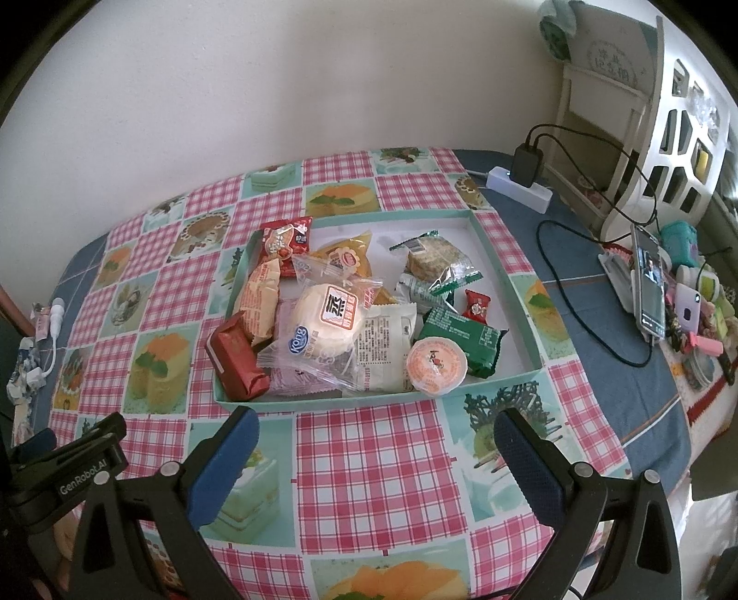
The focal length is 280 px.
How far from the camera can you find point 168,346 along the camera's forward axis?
0.922 ft

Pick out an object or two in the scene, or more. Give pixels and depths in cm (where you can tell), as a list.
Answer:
- white chair [664,120]
- orange jelly cup [436,365]: 21.4 cm
- dark red pack [238,363]: 21.0 cm
- propped phone [648,286]
- green pack [464,339]: 23.8 cm
- shallow teal tray [507,308]: 27.7 cm

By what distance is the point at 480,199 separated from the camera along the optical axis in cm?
40.4

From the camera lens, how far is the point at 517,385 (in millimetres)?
240

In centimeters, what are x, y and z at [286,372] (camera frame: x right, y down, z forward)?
(-7.2, 3.8, 22.3)

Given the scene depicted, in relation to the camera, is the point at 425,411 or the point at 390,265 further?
the point at 390,265

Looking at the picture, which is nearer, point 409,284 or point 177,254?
point 409,284

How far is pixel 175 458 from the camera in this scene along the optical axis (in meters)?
0.21

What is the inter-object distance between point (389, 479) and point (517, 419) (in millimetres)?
143

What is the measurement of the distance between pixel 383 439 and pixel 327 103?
554 mm

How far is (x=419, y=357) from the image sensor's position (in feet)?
0.71

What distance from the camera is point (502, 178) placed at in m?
0.40

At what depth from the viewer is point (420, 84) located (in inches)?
15.51

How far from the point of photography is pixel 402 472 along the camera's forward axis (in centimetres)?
20.0

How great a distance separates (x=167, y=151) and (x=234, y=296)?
0.46 m

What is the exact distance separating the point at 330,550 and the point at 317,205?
43.3cm

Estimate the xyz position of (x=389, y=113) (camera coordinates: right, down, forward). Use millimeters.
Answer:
(30, -414, 440)
